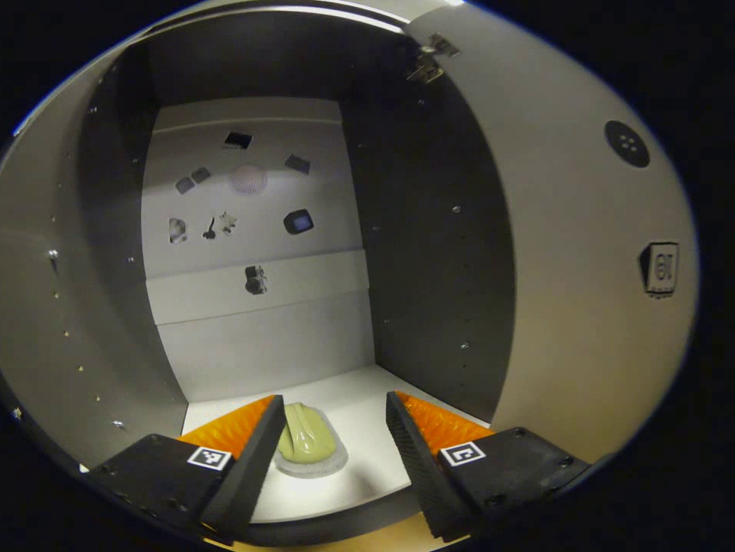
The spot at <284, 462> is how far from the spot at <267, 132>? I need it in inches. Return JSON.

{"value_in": 21.4}

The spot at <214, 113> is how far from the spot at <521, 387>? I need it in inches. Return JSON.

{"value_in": 23.8}

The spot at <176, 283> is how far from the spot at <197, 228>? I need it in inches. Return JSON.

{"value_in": 3.8}

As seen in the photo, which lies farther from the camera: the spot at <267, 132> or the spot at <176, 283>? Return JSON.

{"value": "spot at <267, 132>"}

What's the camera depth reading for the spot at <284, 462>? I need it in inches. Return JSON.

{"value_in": 6.9}

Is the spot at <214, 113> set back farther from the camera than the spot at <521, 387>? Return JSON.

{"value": true}

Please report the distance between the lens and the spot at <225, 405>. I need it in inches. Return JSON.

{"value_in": 11.4}

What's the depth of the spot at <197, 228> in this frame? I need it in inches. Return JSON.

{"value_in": 11.3}

